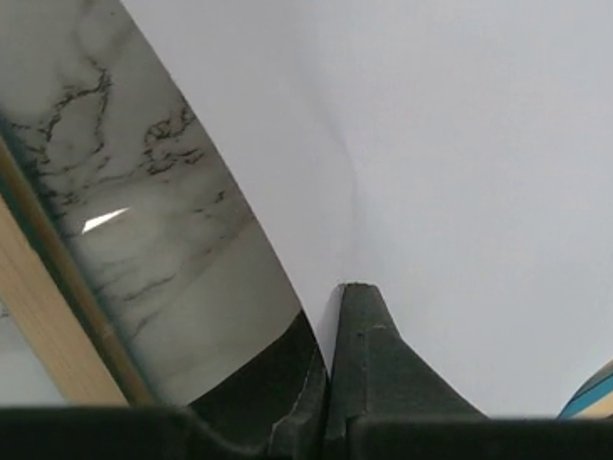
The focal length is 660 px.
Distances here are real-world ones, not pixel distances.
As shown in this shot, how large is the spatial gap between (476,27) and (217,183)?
101 millimetres

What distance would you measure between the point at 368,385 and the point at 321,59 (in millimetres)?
134

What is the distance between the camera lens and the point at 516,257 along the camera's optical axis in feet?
0.84

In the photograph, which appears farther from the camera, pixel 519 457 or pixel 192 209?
pixel 192 209

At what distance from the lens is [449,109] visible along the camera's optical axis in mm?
221

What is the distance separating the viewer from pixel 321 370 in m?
0.10

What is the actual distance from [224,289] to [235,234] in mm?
21

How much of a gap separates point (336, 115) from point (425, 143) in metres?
0.04

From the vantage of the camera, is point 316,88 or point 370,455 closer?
point 370,455

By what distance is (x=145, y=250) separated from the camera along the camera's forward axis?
0.719 ft

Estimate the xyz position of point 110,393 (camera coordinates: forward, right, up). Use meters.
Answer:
(0.212, -0.060, -0.051)

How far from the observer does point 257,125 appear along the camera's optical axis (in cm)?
19.9

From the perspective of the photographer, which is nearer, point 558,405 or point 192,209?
point 192,209

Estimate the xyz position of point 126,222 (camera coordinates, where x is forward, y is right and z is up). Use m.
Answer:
(0.214, -0.056, 0.002)

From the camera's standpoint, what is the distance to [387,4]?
0.20 meters

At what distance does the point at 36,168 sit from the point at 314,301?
0.366ft

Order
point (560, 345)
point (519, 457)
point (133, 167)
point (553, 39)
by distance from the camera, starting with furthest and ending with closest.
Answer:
point (560, 345) → point (553, 39) → point (133, 167) → point (519, 457)

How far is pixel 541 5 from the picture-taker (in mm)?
224

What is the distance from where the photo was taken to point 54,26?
0.19m

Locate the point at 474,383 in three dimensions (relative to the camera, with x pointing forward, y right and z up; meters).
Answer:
(0.269, 0.070, -0.064)

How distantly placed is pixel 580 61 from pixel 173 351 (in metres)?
0.18

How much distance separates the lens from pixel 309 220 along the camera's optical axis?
0.22 m

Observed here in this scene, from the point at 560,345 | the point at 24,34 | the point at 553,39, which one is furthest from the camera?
the point at 560,345
